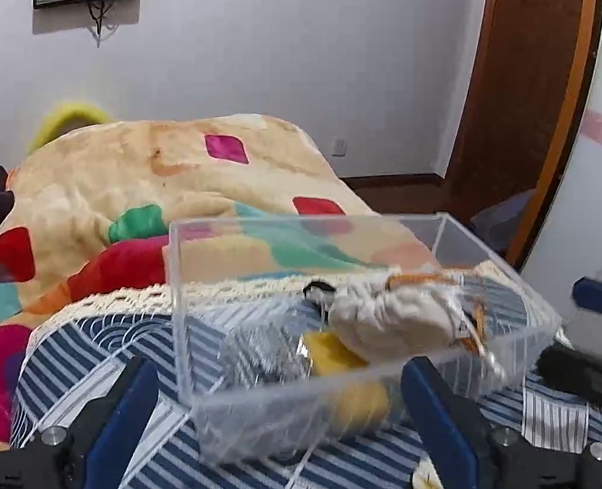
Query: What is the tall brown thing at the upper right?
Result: It is a wooden door.
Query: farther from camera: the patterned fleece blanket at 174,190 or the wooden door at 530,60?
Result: I'd go with the wooden door.
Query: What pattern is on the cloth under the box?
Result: It has blue and white stripes.
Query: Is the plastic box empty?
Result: No, there are several items inside it.
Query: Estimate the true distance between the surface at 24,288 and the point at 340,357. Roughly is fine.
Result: About 0.49 m, straight-line.
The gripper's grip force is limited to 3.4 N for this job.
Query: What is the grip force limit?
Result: The grip force limit is 3.4 N.
